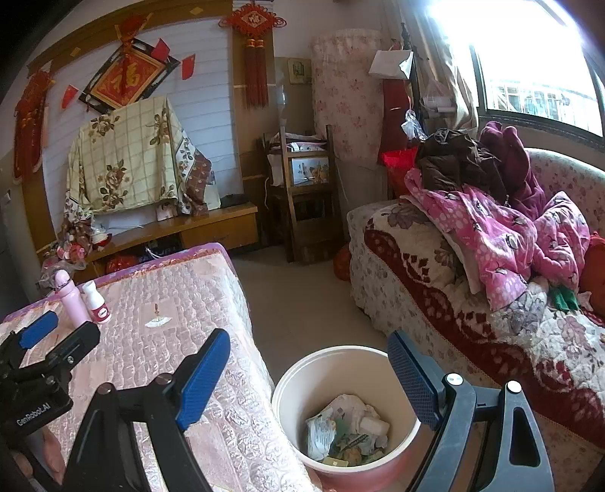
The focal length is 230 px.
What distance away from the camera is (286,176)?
1364 millimetres

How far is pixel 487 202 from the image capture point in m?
0.515

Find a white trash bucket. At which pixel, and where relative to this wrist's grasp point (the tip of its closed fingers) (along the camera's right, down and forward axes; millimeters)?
(340,360), offset (72, 162, 334)

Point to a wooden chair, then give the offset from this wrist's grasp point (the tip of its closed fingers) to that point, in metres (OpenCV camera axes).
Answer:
[306,197], offset (0.001, -0.495, 1.367)

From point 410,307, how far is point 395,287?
0.089m

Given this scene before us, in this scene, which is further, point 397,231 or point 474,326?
point 397,231

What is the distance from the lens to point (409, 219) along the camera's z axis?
27.15 inches

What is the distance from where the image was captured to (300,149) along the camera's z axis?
4.485 ft

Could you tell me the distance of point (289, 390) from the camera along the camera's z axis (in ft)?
1.350

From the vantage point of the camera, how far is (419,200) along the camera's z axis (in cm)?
65.0

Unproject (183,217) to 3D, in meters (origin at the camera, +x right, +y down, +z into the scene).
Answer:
(-0.900, -0.359, 1.501)

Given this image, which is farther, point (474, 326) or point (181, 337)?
point (474, 326)

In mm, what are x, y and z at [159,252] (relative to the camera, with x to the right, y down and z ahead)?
(-1037, -99, 1403)

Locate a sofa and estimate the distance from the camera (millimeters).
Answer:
[435,273], 576 millimeters

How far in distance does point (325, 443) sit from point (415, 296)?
461 mm

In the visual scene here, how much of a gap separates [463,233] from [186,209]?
64.47 inches

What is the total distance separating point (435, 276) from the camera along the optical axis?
1.879 feet

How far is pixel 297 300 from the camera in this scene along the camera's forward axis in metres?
1.248

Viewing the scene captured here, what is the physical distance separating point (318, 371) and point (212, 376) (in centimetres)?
42.0

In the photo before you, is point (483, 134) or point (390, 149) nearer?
point (483, 134)
